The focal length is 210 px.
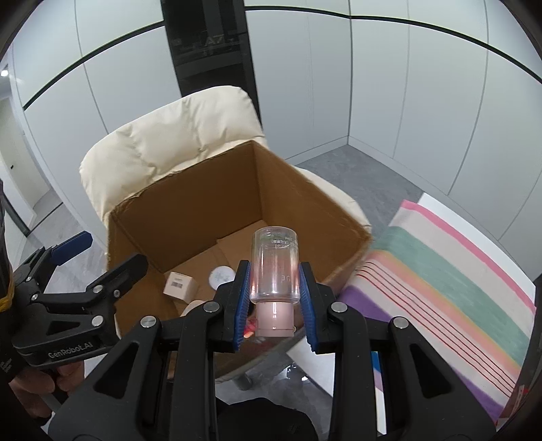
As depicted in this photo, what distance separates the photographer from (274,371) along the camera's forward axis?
58.8 centimetres

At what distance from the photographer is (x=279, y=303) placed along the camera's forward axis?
0.333 feet

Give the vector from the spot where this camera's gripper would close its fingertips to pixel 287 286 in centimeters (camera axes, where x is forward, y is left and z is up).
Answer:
(-2.9, -0.7, 0.0)

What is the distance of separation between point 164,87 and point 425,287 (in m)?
1.093

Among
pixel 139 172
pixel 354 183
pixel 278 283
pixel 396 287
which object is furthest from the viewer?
pixel 354 183

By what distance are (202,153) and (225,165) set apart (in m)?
0.223

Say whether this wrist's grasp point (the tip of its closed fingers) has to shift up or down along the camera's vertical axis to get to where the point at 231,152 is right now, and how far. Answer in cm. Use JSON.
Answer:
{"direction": "up", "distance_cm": 14.5}

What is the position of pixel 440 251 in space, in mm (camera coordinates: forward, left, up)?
(350, -379, -84)

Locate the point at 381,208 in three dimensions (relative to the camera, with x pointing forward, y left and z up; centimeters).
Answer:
(106.0, -61.6, 2.7)

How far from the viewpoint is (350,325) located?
0.209ft

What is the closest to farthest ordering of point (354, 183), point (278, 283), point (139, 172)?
point (278, 283)
point (139, 172)
point (354, 183)

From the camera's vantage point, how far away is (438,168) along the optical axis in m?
0.931

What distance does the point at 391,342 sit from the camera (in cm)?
5.5

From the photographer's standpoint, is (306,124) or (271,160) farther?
(306,124)

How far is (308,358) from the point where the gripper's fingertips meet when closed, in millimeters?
238

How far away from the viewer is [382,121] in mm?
1157

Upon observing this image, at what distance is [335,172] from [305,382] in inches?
46.72

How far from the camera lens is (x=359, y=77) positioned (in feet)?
3.635

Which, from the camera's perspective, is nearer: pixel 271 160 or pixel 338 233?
pixel 338 233

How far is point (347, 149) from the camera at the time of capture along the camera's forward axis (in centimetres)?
150.1

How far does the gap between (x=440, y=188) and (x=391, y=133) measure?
481mm

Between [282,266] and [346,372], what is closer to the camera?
[346,372]

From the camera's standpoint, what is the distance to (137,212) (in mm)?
306

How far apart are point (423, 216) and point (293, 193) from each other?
35.8 centimetres

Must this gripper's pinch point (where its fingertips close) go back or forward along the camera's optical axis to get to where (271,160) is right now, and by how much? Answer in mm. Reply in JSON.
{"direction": "forward", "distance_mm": 216}

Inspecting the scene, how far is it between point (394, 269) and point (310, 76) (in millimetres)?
1137

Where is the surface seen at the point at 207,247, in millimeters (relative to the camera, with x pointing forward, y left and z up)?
(464, 150, -78)
